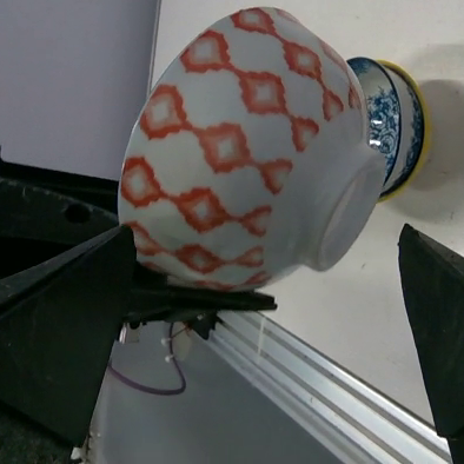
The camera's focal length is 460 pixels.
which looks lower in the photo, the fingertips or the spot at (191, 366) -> the spot at (191, 366)
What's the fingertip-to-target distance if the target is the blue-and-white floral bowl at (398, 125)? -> roughly 8.4 inches
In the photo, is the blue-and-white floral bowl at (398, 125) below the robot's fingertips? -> no
